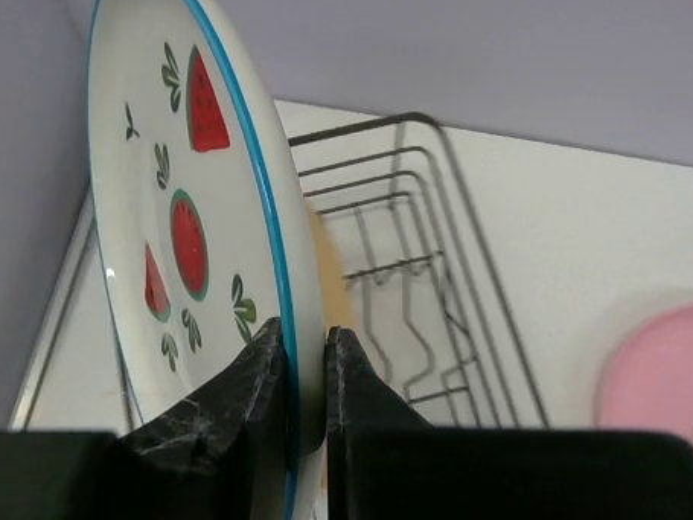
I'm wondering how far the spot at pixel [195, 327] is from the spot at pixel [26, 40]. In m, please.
0.348 m.
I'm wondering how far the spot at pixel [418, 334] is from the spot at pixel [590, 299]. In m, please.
0.148 m.
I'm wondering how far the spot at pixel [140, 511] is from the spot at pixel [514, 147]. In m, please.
0.547 m.
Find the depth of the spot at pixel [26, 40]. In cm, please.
45.7 cm.
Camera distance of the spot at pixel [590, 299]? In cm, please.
50.2 cm.
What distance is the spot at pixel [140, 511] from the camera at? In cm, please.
4.3 cm.
